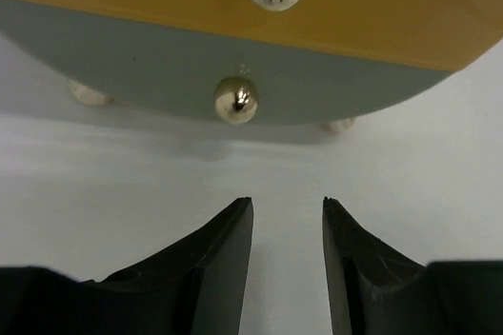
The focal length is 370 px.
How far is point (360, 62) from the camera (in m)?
0.186
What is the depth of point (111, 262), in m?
0.196
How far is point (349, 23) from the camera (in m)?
0.160
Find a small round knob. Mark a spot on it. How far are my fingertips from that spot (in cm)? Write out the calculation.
Where the fingertips would meet: pixel (283, 208), depth ≈ 14.9 cm
Small round knob: pixel (236, 99), depth ≈ 18.7 cm
Forward = object depth − fingertip depth = 18.7 − 14.9 = 3.8 cm
Right of the fingertips ≈ -2.5 cm
Down from the fingertips ≈ -5.0 cm
Straight-line distance = √(forward² + right² + down²) = √(3.8² + (-2.5)² + (-5.0)²) = 6.8 cm
